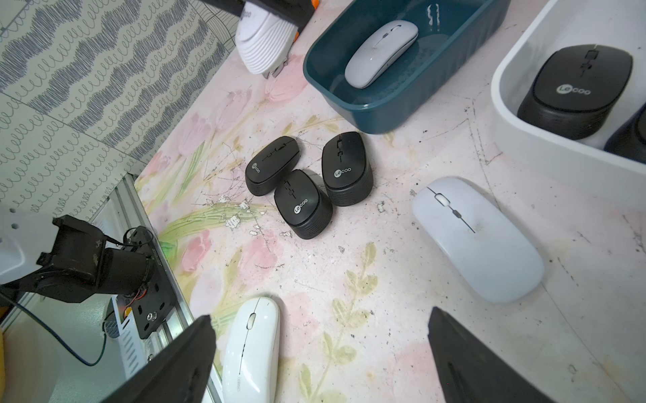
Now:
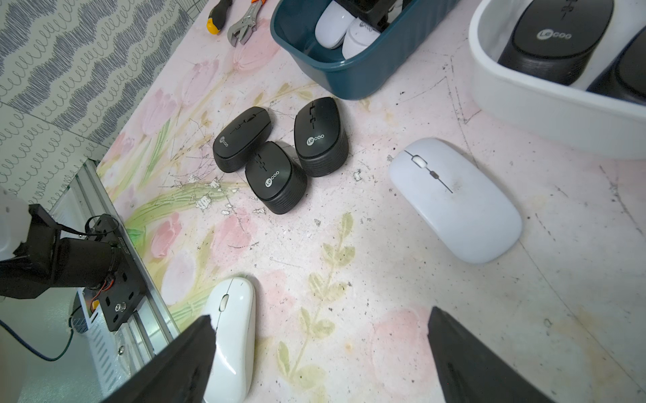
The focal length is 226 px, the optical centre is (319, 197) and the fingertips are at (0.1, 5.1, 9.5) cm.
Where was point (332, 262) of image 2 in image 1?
[355, 289]
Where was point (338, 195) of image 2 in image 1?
[362, 225]
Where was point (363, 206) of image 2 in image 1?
[386, 236]
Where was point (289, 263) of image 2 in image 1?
[313, 287]
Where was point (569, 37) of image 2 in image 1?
[588, 93]
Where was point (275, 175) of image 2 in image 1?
[304, 203]
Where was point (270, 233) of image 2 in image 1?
[295, 256]
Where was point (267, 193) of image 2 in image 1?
[295, 219]
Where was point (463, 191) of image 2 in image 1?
[485, 232]
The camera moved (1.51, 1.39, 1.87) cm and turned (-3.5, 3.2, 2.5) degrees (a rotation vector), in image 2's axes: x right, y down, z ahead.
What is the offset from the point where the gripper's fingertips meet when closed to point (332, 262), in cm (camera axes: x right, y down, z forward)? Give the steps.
Same point in image 1: (355, 289)
Lens distortion: small
With the camera's turn undone = (355, 289) rotated by (3.5, -3.2, -2.5) degrees = (345, 271)
Parallax in x = 345 − 332 = 13 px
Pixels from centre = 345 − 319 = 26 px
Depth = (focal length × move right − pixels from centre × move ahead) ÷ parallax = (226 × 1.51 − 26 × 1.87) ÷ 13 = (341.26 − 48.62) ÷ 13 = 292.64 ÷ 13 = 22.5 cm
Right of the camera ≈ 1.3 cm
Down from the camera ≈ 6.1 cm
From the fingertips = (right, down, depth) − fingertips = (1.3, 6.1, 22.5) − (0.1, 5.1, 9.5) = (1.2, 1.0, 13.0) cm
If I closed now, would that point be between the fingertips? no
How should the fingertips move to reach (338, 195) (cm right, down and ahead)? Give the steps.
Same point in image 1: (362, 225)
Lens distortion: small, but non-square pixels can throw off triangulation
Depth by eye ≈ 24.8 cm
Right of the camera = (x − centre x) × depth ÷ focal length = (338 − 319) × 24.8 ÷ 226 = 2.1 cm
Down from the camera = (y − centre y) × depth ÷ focal length = (195 − 197) × 24.8 ÷ 226 = -0.2 cm
From the fingertips = (right, down, depth) − fingertips = (2.1, -0.2, 24.8) − (0.1, 5.1, 9.5) = (2.0, -5.3, 15.3) cm
If I closed now, would that point be between the fingertips? no
